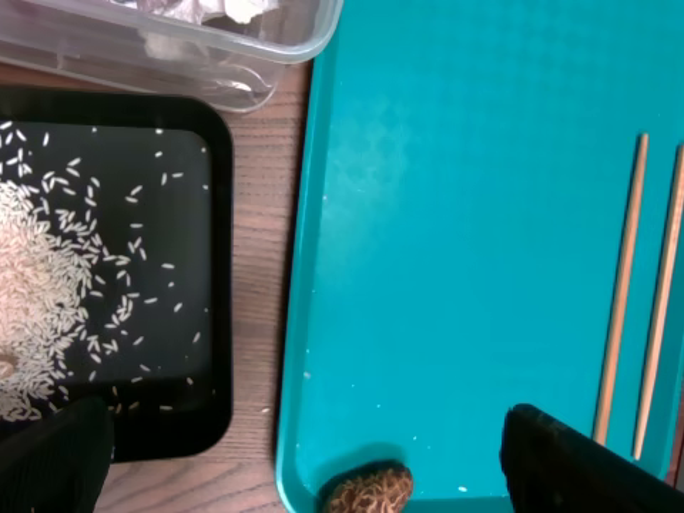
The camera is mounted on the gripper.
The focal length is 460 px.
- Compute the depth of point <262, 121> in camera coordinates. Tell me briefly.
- Approximately 0.272 meters.
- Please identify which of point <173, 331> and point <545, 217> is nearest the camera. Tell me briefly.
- point <173, 331>
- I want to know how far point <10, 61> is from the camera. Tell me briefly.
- I'd estimate 0.229 meters.
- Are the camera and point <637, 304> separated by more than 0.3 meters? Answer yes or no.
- Yes
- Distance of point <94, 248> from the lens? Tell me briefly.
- Looks like 0.248 meters.
